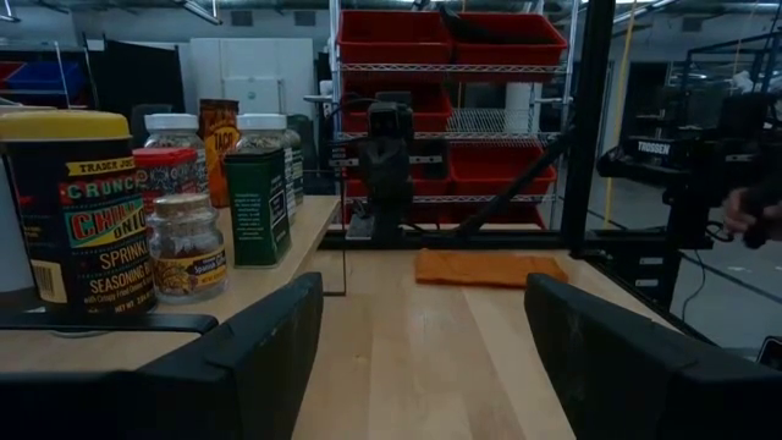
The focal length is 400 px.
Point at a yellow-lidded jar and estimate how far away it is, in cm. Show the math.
Position in the image: (77, 208)
Edges: (57, 110), (105, 314)
Apparent size = √((105 − 57)² + (314 − 110)²) = 210 px
Actual size ≈ 10.1 cm
Distance = focal length × actual size ÷ apparent size = 400 × 10.1 ÷ 210 = 19.2 cm
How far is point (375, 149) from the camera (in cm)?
57.6
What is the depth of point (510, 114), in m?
2.51
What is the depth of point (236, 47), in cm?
438.0
